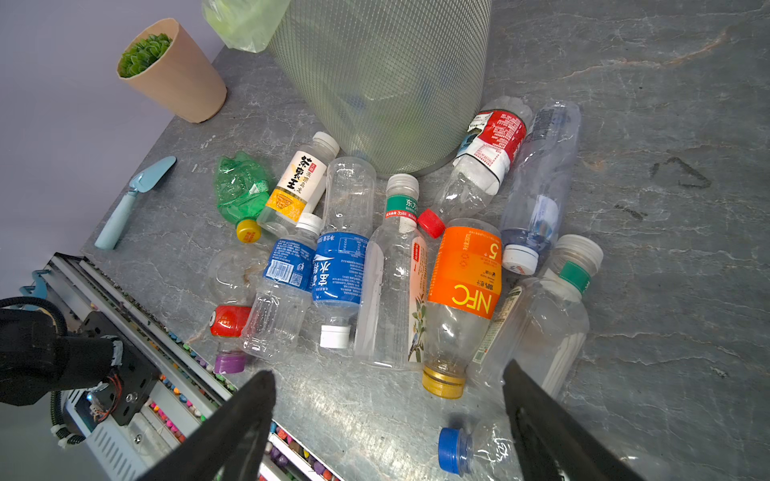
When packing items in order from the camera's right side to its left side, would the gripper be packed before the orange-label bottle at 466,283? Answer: no
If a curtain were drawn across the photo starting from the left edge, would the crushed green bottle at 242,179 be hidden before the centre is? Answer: yes
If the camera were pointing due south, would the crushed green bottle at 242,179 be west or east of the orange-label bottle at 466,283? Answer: east
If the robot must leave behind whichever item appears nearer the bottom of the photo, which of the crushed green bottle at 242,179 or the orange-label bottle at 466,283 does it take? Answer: the crushed green bottle
